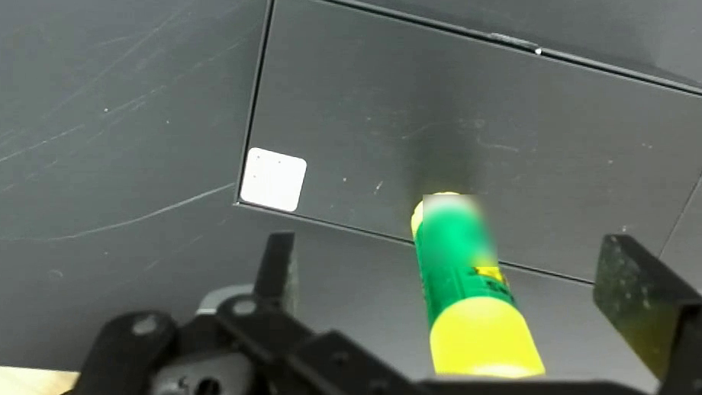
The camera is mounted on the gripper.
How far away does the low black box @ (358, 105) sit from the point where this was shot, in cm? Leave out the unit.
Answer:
23.6
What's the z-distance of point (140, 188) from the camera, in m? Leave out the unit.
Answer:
0.338
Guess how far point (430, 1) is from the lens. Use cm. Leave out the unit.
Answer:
29.2
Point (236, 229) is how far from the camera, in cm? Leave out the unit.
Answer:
34.8
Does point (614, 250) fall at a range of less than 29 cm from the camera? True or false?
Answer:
True
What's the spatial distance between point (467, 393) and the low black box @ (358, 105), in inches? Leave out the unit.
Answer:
6.3
